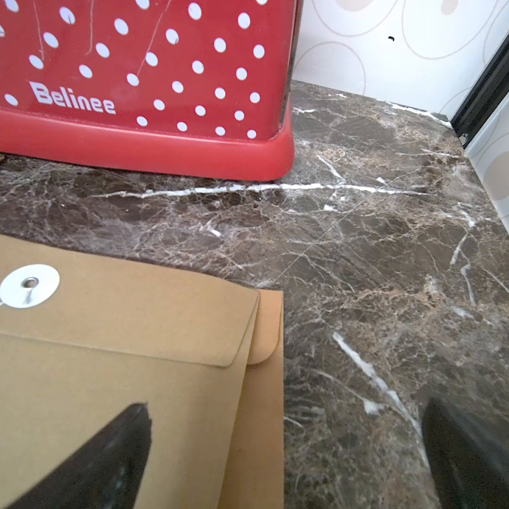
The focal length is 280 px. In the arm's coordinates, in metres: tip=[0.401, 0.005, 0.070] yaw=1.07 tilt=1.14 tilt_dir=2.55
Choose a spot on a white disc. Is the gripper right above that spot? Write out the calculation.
White disc: pixel (28, 285)
Going straight down, the gripper lands at: (267, 438)
Offset right in the image ≈ -0.133 m
Offset up in the image ≈ 0.060 m
Image right, in the arm's axes = (cos(yaw), sin(yaw)) = (cos(1.07), sin(1.07)) = (0.480, 0.877)
Image up, in the arm's axes = (-sin(yaw), cos(yaw)) = (-0.877, 0.480)
Move = offset right · image right + offset up · image up = -0.133 · (0.480, 0.877) + 0.060 · (-0.877, 0.480) = (-0.116, -0.088) m
Goal = tip + move = (0.401, 0.005) + (-0.116, -0.088) = (0.285, -0.083) m
Distance to move = √((-0.116)² + (-0.088)²) = 0.146 m
Lined up (within 0.02 m)? 0.146 ≥ 0.02, so no
